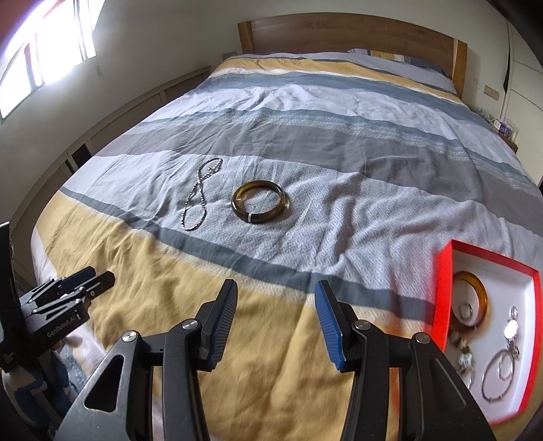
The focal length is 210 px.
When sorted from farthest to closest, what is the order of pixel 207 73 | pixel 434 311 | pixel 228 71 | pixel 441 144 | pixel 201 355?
pixel 207 73, pixel 228 71, pixel 441 144, pixel 434 311, pixel 201 355

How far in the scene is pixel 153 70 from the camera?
3.560 feet

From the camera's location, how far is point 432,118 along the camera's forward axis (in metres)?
0.45

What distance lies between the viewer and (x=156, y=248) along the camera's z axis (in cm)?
25.8

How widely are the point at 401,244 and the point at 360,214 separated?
0.07 metres

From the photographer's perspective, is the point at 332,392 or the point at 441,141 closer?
the point at 332,392

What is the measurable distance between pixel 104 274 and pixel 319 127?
467 millimetres

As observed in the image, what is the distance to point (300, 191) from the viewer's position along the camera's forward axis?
29.4 centimetres

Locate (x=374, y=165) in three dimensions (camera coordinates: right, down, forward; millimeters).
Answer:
(165, -110, 310)

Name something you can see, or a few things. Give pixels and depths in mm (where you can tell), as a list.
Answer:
- silver chain necklace [200, 200]
- amber bangle [475, 299]
- dark brown-green bangle [260, 201]
- wooden headboard [339, 32]
- bed [305, 135]: 395 mm
- bright window [44, 44]

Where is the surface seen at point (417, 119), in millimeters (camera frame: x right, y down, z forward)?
(407, -320, 434)

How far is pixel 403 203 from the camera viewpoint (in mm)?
254

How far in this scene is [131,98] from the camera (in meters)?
1.05

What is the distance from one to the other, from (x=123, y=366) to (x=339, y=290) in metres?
0.19

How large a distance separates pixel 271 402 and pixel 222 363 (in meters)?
0.06

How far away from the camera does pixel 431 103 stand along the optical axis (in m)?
0.57

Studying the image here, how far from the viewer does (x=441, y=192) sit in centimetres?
25.4

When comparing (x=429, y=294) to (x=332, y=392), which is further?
(x=429, y=294)
